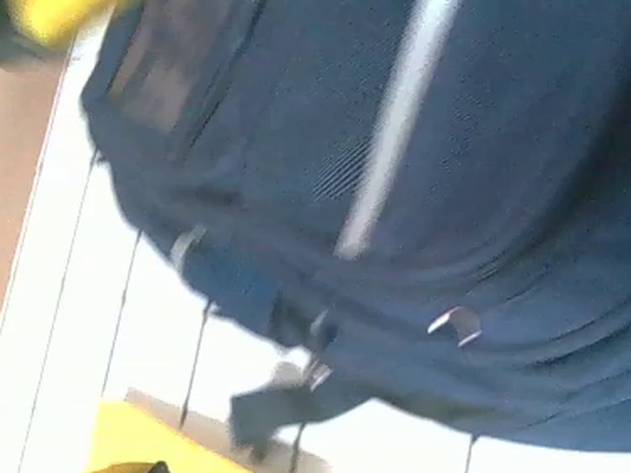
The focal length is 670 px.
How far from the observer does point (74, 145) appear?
23.87 inches

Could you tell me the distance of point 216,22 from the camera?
347 millimetres

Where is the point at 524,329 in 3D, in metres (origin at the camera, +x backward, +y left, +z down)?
(-0.181, -0.059, 0.026)

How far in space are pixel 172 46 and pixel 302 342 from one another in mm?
180

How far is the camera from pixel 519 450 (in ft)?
0.82

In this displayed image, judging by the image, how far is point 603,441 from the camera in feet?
0.67

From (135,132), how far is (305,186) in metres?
0.17

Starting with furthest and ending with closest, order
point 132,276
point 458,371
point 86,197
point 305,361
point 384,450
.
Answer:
point 86,197
point 132,276
point 305,361
point 384,450
point 458,371

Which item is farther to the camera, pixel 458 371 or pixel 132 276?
pixel 132 276

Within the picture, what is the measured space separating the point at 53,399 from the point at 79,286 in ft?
0.29

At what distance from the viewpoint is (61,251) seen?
0.58 meters

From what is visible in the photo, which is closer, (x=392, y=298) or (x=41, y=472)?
(x=392, y=298)

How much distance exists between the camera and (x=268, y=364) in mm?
365

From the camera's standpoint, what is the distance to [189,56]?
356 millimetres

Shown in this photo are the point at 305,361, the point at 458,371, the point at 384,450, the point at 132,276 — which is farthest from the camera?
the point at 132,276

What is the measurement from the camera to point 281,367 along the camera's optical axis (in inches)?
14.04

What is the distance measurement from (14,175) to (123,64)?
329 mm

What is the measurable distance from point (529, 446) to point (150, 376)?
0.27 metres

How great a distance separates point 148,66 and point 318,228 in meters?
0.20

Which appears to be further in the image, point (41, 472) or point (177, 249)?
point (41, 472)

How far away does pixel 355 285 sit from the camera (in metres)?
0.22

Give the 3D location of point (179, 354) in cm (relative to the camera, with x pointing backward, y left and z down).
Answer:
(-42.6, 8.4, 7.4)

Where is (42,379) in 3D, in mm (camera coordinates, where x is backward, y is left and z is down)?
(-550, 215, 114)
